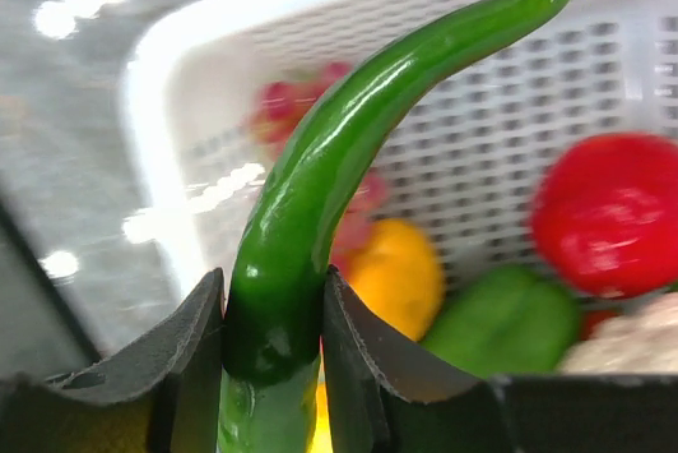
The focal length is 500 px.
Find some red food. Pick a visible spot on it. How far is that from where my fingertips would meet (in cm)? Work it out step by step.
Where the fingertips would meet: pixel (274, 289), depth ≈ 14.9 cm
Red food: pixel (609, 223), depth ≈ 21.6 cm
Ahead = object depth − fingertip depth = 21.6 − 14.9 = 6.7 cm
Right of the fingertips ≈ 14.6 cm
Down from the fingertips ≈ -1.9 cm
Total distance = √(ahead² + right² + down²) = √(6.7² + 14.6² + (-1.9)²) = 16.2 cm
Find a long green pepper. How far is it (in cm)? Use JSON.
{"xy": [278, 276], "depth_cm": 12.2}
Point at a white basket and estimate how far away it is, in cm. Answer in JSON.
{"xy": [607, 68], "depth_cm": 25.4}
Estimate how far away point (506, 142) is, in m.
0.27
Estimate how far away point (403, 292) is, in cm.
24.5
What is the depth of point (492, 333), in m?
0.24
